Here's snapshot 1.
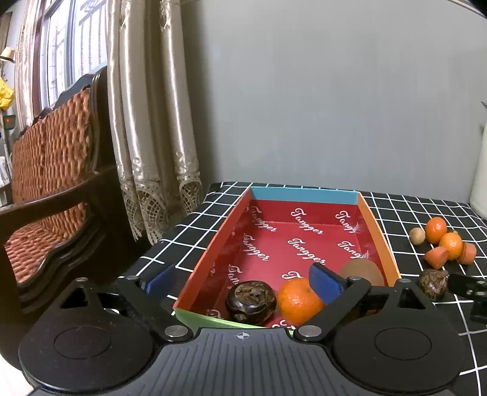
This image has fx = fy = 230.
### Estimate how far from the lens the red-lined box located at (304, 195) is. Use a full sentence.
From the lens, the red-lined box located at (304, 195) is about 0.319 metres away.

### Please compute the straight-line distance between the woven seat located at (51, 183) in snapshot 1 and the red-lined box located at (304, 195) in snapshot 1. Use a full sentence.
The distance from the woven seat located at (51, 183) in snapshot 1 to the red-lined box located at (304, 195) in snapshot 1 is 0.899 metres.

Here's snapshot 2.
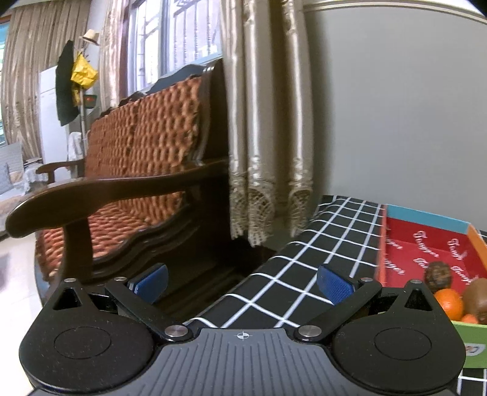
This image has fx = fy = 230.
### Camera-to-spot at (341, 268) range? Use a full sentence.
From where the picture was taken, the spot at (341, 268) is about 0.257 metres away.

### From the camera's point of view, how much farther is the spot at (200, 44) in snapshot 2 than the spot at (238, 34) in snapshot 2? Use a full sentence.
The spot at (200, 44) in snapshot 2 is farther from the camera than the spot at (238, 34) in snapshot 2 by 0.602 metres.

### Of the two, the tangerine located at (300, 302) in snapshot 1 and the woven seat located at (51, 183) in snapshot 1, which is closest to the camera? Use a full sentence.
Comparing how far the tangerine located at (300, 302) in snapshot 1 and the woven seat located at (51, 183) in snapshot 1 are from the camera, the nearer is the tangerine.

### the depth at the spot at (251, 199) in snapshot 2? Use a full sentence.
Seen from the camera, the spot at (251, 199) in snapshot 2 lies at a depth of 0.541 metres.

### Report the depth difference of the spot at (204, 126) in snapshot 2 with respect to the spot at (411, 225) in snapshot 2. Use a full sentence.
The depth of the spot at (204, 126) in snapshot 2 exceeds that of the spot at (411, 225) in snapshot 2 by 0.334 metres.

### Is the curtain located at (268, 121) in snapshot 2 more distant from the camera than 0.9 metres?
no

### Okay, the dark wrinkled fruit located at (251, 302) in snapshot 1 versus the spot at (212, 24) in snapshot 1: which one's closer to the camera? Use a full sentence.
Checking the dark wrinkled fruit located at (251, 302) in snapshot 1 against the spot at (212, 24) in snapshot 1, the one with less depth is the dark wrinkled fruit located at (251, 302) in snapshot 1.

